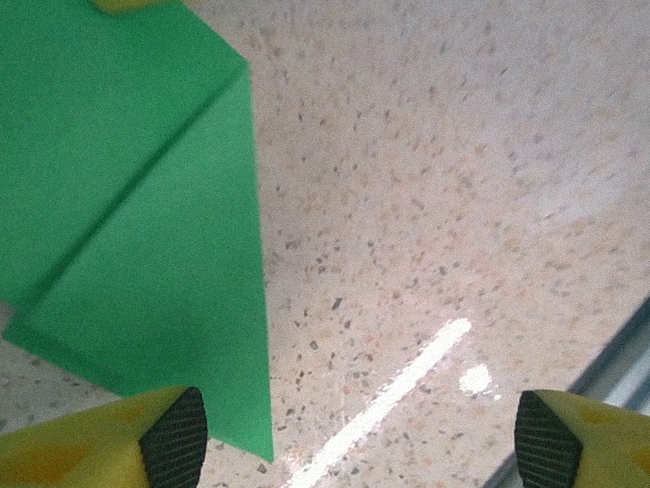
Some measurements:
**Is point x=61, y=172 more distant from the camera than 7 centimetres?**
Yes

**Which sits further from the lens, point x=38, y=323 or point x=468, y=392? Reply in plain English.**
The farther one is point x=468, y=392.

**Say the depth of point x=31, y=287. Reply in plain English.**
Point x=31, y=287 sits about 14.0 centimetres away.

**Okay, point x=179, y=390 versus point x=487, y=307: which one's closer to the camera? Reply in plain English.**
Point x=179, y=390, I think.

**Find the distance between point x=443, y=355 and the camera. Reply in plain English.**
Its depth is about 20.8 centimetres.

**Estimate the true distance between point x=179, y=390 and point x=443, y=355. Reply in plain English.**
My estimate is 14.2 centimetres.

